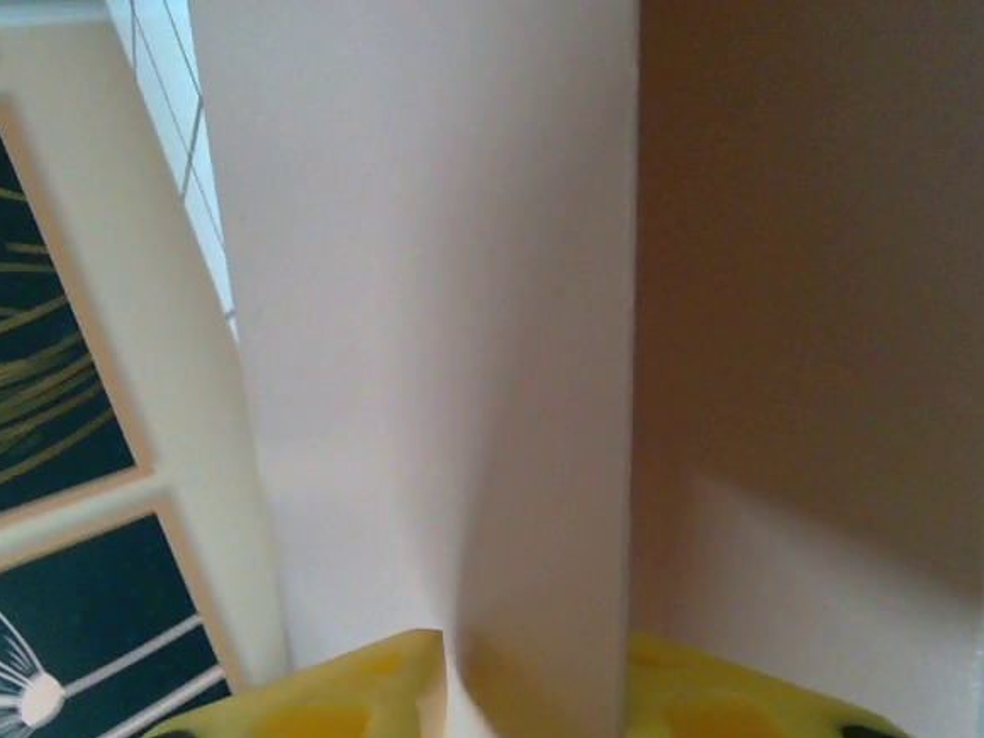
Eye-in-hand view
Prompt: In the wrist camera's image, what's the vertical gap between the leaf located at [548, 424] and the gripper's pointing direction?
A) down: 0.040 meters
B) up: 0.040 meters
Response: B

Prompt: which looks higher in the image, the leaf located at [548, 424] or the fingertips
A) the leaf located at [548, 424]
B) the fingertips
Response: A

